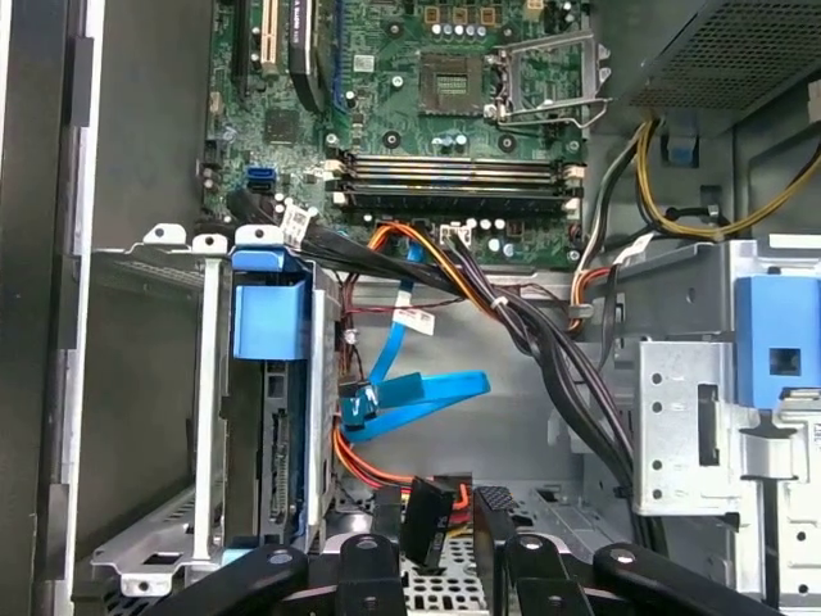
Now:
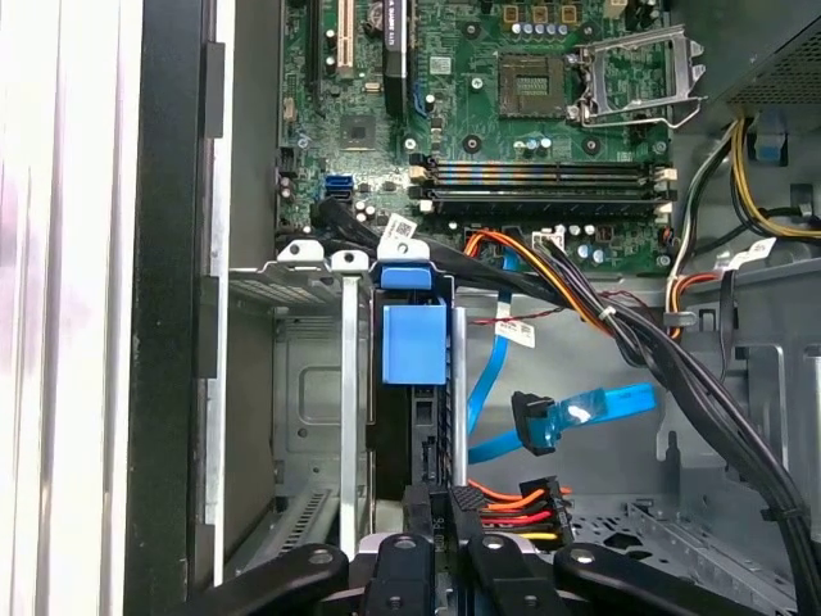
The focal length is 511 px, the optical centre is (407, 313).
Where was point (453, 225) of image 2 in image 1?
[368, 217]
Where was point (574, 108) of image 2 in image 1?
[491, 107]
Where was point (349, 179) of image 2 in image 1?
[271, 171]
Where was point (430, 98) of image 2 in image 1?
[350, 94]
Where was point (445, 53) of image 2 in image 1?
[369, 51]
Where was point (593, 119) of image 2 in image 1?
[508, 118]
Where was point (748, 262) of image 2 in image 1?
[629, 256]
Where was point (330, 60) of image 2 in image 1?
[254, 57]
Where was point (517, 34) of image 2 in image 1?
[438, 34]
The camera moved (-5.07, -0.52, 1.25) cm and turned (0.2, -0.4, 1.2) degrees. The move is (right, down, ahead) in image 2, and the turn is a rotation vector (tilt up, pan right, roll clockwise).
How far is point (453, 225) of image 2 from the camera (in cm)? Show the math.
In image 1: (368, 217)
Lens distortion: small
With the camera's turn undone = (368, 217) rotated by (-0.2, 0.4, -1.2) degrees = (370, 220)
Parallax in x = 370 - 453 = -83 px
Pixels from centre = 370 - 407 = -37 px
Depth = (focal length · move right - pixels from centre · move ahead) / parallax = (511 · (-5.07) - (-37) · 1.25) / (-83) = (-2590.77 - (-46.25)) / (-83) = -2544.52 / (-83) = 30.7 cm
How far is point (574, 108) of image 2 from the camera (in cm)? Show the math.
In image 1: (491, 107)
Lens distortion: small
With the camera's turn undone = (491, 107) rotated by (-0.2, 0.4, -1.2) degrees = (490, 107)
Parallax in x = 490 - 574 = -84 px
Pixels from centre = 490 - 407 = 83 px
Depth = (focal length · move right - pixels from centre · move ahead) / parallax = (511 · (-5.07) - 83 · 1.25) / (-84) = (-2590.77 - 103.75) / (-84) = -2694.52 / (-84) = 32.1 cm
